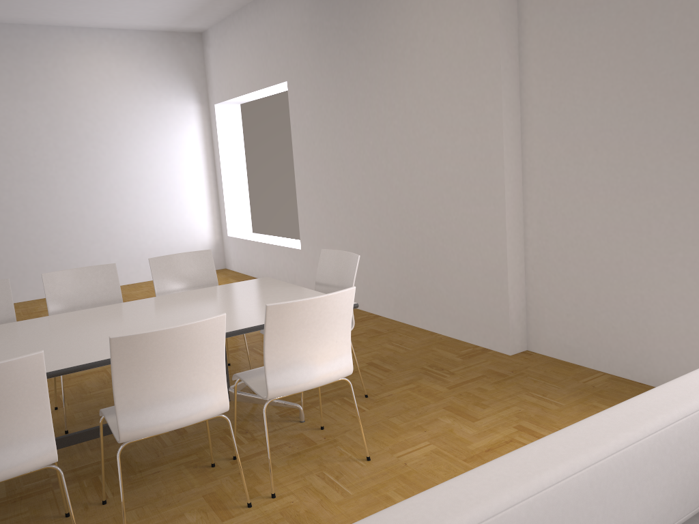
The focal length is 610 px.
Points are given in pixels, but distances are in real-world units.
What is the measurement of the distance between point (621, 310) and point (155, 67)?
7.09 m

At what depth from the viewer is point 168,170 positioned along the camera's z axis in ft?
28.7

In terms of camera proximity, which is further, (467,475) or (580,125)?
(580,125)

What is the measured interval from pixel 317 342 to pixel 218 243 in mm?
6659

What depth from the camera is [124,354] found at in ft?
7.78

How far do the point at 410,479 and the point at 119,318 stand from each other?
6.06 ft

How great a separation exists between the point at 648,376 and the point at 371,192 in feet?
9.52

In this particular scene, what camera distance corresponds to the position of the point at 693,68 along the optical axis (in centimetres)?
331

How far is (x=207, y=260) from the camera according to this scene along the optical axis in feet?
15.1

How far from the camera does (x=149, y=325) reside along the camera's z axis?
3282 mm

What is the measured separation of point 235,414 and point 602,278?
2.49m

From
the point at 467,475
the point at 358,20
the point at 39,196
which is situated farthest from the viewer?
the point at 39,196

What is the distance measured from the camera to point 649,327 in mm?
3741

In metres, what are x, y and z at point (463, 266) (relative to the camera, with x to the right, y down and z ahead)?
(0.91, 0.14, 4.81)

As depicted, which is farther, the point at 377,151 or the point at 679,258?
the point at 377,151

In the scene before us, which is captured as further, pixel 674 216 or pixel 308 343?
pixel 674 216

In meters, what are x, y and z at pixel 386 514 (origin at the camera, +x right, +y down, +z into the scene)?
(0.07, 0.51, 1.16)

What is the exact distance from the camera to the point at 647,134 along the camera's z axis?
11.8ft

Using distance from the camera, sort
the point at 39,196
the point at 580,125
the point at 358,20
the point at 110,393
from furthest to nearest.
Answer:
the point at 39,196, the point at 358,20, the point at 110,393, the point at 580,125

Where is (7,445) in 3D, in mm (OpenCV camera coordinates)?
(-1250, 717, 2214)

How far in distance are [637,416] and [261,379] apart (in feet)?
6.37

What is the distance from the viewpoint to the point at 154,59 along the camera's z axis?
8.51 m

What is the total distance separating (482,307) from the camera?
4.69m
